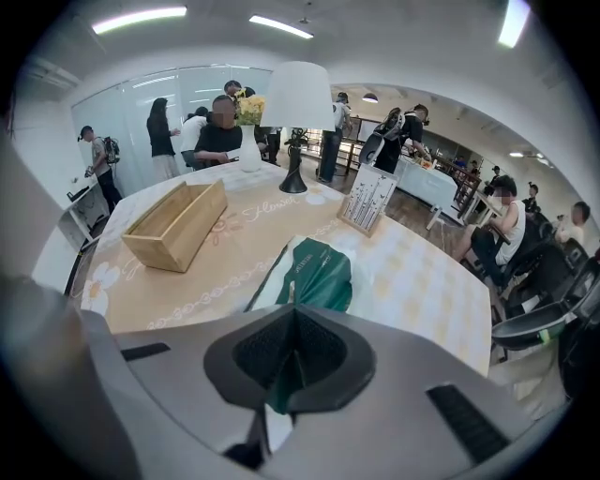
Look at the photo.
measured depth of the wooden tissue holder at column 176, row 224 (mm) = 184
proximity winner the point at column 342, row 169 vs the point at column 322, row 234 = point at column 322, row 234
lens-to-point at column 225, row 164 distance (mm) = 700
